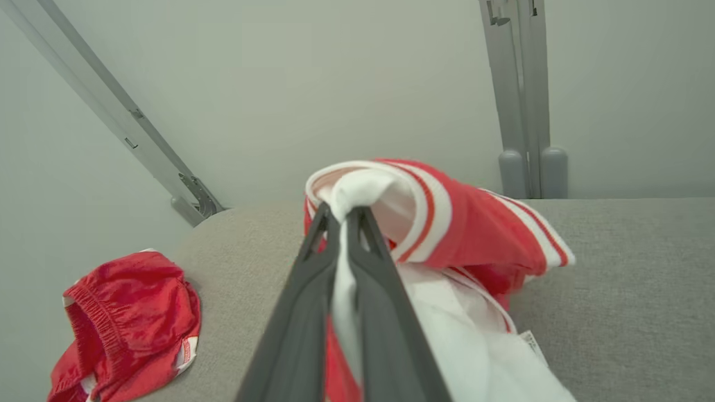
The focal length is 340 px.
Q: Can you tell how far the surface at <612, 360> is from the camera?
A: 25.0 cm
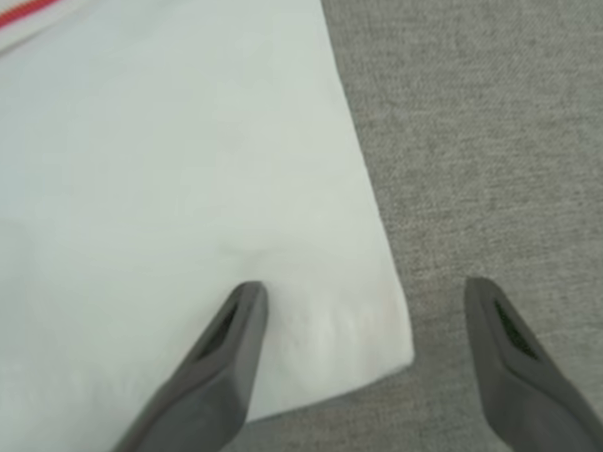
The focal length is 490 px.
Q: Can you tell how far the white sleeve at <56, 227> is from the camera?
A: 10.7 cm
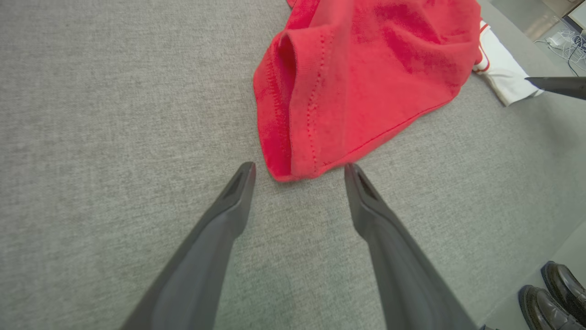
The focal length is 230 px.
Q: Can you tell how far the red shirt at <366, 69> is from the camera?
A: 16.3 cm
